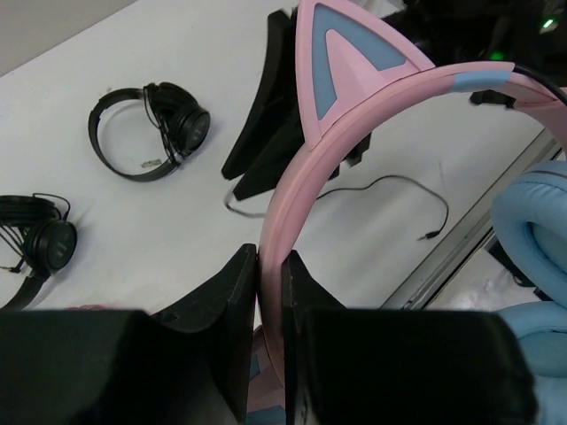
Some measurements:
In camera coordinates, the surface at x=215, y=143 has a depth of 548mm.
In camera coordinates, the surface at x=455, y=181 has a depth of 537mm.
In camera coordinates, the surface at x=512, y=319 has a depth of 191mm.
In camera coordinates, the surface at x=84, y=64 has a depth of 594mm.
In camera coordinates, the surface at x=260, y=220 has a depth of 504mm.
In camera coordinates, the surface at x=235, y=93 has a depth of 583mm.
